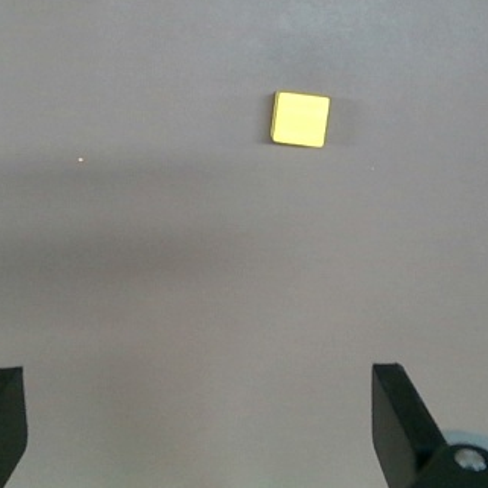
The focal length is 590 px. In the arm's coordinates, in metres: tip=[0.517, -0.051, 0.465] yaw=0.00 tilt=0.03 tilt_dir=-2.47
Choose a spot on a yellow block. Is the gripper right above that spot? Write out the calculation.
Yellow block: pixel (300, 120)
Where the gripper would land: (233, 158)
Error right in the image: about 0.067 m
Error up in the image: about 0.043 m
Image right, in the arm's axes = (cos(yaw), sin(yaw)) = (cos(0.00), sin(0.00)) = (1.000, 0.000)
Image up, in the arm's axes = (-sin(yaw), cos(yaw)) = (0.000, 1.000)
Move = error right * image right + error up * image up = 0.067 * (1.000, 0.000) + 0.043 * (0.000, 1.000) = (0.067, 0.043) m
Target = tip + move = (0.517, -0.051) + (0.067, 0.043) = (0.584, -0.008) m
Length of the move = sqrt(0.067^2 + 0.043^2) = 0.080 m
Lined up (within 0.02 m)? 0.080 >= 0.02, so no
